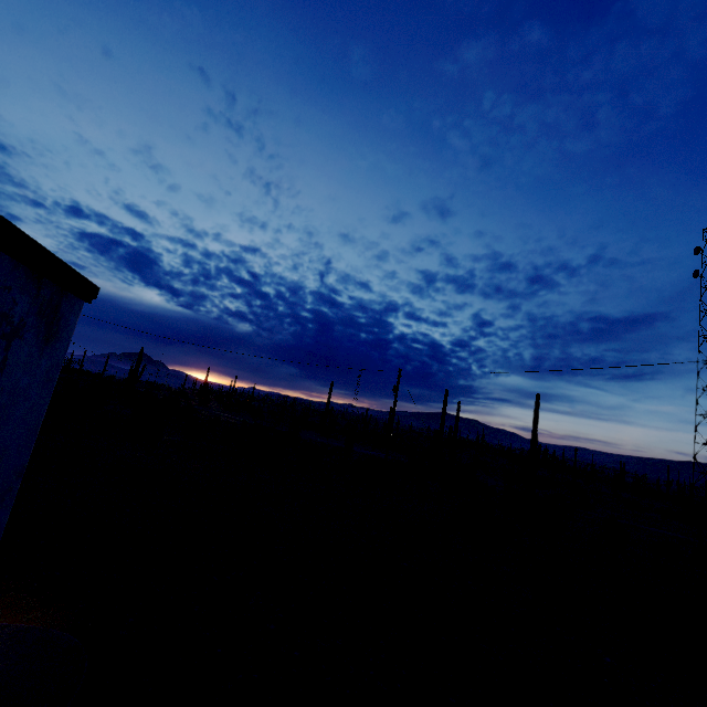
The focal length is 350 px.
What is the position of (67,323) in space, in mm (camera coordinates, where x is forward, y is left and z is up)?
(4676, 3777, 402)

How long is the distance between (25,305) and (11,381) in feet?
2.83

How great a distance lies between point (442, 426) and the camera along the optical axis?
3550 cm

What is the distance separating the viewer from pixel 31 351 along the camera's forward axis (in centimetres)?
411

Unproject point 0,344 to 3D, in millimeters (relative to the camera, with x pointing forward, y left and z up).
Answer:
(3617, 3612, 96)

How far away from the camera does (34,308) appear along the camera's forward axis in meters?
3.99

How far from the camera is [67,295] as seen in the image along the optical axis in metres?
4.54

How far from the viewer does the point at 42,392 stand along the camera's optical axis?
449 centimetres

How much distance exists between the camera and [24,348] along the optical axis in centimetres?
398

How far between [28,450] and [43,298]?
6.45 ft

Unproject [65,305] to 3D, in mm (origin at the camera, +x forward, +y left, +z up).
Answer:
(4539, 3695, 617)

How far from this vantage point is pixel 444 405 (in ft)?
118

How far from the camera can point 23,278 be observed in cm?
372

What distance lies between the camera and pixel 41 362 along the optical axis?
433 centimetres

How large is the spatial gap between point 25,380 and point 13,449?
0.85 meters
